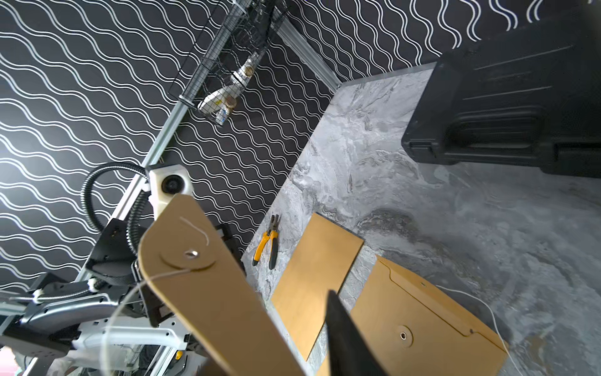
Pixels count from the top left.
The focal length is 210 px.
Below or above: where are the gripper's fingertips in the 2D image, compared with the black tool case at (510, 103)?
below

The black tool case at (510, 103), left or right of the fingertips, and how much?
right: 0.28 meters

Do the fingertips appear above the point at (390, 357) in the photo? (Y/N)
Y

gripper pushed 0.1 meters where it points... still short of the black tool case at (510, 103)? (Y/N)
Y

